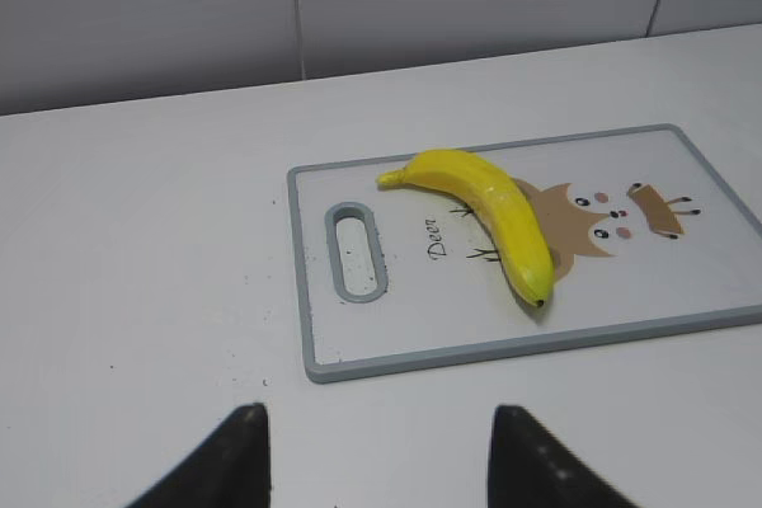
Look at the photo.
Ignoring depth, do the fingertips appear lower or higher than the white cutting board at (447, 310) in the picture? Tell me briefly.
In the picture, the fingertips appear lower than the white cutting board at (447, 310).
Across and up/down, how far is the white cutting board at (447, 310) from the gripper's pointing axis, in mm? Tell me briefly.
Move 54 mm to the right and 102 mm down.
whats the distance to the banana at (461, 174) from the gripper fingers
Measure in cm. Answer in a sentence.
The gap from the gripper tips to the banana at (461, 174) is around 41.1 cm.
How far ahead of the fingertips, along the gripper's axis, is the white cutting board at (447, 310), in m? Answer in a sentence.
The white cutting board at (447, 310) lies ahead of the gripper tips, along the gripper axis, by 0.309 m.
